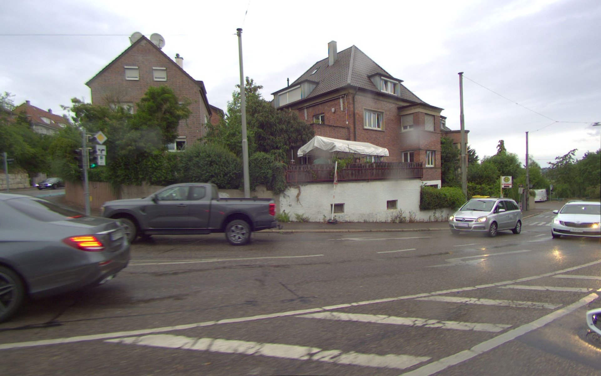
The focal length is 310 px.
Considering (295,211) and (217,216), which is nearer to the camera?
(217,216)

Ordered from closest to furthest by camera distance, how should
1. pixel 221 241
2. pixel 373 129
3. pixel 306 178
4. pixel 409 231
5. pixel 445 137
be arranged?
pixel 221 241, pixel 409 231, pixel 306 178, pixel 373 129, pixel 445 137

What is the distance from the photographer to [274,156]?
18041 mm

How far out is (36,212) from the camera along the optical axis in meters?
4.09

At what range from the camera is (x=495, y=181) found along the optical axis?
2849 cm

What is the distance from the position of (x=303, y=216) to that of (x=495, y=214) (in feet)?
28.4

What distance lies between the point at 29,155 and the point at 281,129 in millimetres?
50421

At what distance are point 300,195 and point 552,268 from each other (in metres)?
10.6

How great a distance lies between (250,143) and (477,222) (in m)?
13.0

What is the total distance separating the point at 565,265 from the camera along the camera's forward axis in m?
7.01

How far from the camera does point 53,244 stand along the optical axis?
12.0 feet

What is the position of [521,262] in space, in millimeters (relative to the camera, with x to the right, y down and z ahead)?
(5225, 1655, 7379)

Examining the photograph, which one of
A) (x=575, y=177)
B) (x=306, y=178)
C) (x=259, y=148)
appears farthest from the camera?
(x=575, y=177)

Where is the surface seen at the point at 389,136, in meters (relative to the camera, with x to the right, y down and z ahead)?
(6.97, -4.19, 24.82)

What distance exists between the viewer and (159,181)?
15.8 meters

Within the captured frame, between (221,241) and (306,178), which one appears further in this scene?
(306,178)

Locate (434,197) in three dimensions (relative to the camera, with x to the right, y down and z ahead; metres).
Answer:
(8.05, 0.42, 18.76)

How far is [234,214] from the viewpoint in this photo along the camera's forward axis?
365 inches

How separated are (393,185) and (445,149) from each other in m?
16.2

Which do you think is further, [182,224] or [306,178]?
[306,178]

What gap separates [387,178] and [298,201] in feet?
17.3

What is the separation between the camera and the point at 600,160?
65.2 meters

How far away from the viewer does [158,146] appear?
15.6 meters
